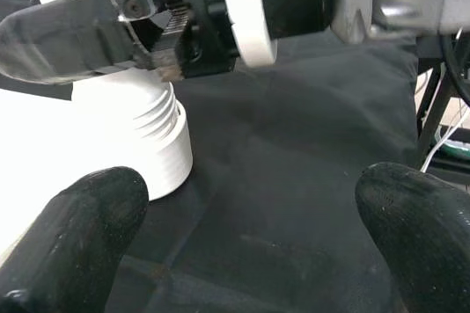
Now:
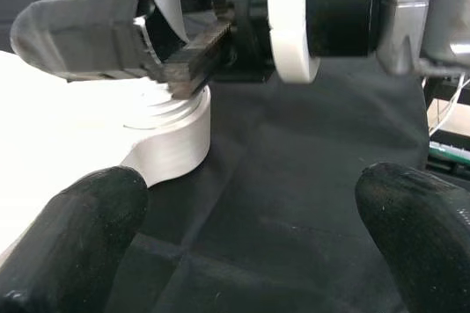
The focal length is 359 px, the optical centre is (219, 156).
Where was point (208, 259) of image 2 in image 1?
[189, 279]
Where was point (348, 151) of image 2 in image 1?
[333, 164]
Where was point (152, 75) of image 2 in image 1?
moved
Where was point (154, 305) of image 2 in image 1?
out of view
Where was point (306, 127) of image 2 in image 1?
[292, 141]
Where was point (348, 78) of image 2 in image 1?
[337, 89]
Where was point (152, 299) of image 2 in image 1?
out of view
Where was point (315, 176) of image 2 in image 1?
[298, 191]
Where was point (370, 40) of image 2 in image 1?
moved
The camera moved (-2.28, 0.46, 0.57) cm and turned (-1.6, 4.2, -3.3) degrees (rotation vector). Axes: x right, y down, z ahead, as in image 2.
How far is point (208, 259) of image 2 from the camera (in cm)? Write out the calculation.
Same point in image 1: (189, 279)
Lens distortion: small
Without the rotation = (189, 279) rotated by (1.6, -4.2, 3.3) degrees = (156, 266)
Shift in x = 156 - 208 = -52 px
Pixels from centre = 156 - 219 = -63 px
Depth = (focal length · move right - pixels from centre · move ahead) / shift = (359 · (-2.28) - (-63) · 0.57) / (-52) = (-818.52 - (-35.91)) / (-52) = -782.61 / (-52) = 15.1 cm
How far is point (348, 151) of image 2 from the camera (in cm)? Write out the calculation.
Same point in image 1: (333, 164)
Lens distortion: small
Without the rotation = (333, 164) rotated by (1.6, -4.2, 3.3) degrees = (304, 160)
Shift in x = 304 - 348 = -44 px
Pixels from centre = 304 - 219 = 85 px
Depth = (focal length · move right - pixels from centre · move ahead) / shift = (359 · (-2.28) - 85 · 0.57) / (-44) = (-818.52 - 48.45) / (-44) = -866.97 / (-44) = 19.7 cm
